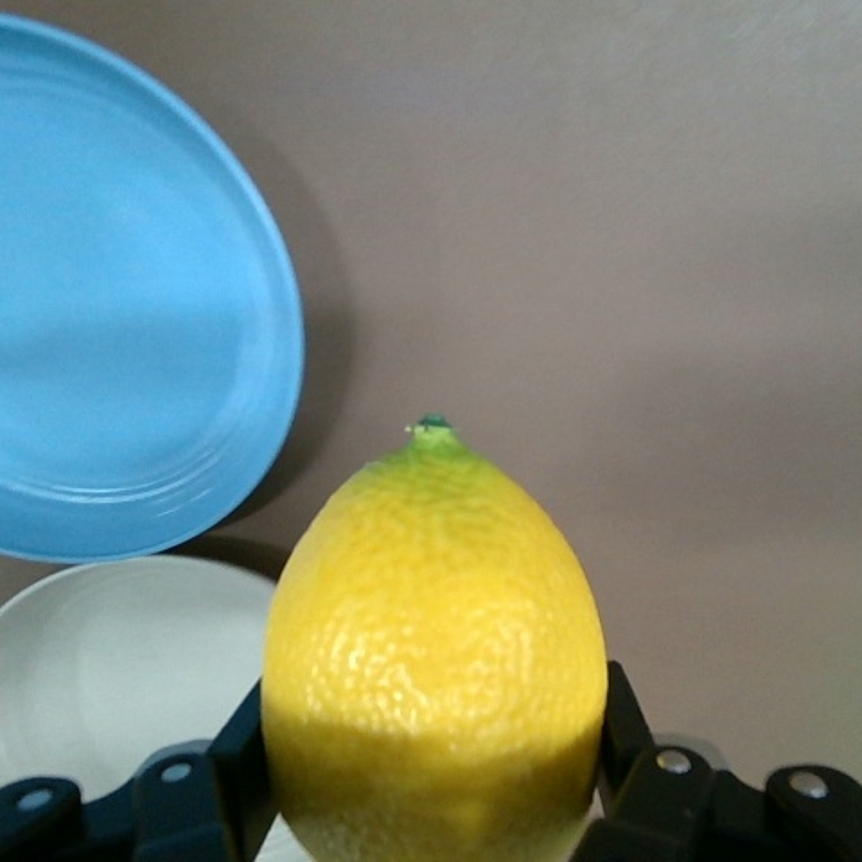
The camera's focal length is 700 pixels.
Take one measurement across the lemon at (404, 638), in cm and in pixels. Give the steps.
True size ≈ 6.0 cm
Edges: (266, 638), (602, 638)
Apparent size = 602 − 266 = 336 px
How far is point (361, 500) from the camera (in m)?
0.123
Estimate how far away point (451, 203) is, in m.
0.261
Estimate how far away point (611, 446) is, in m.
0.300
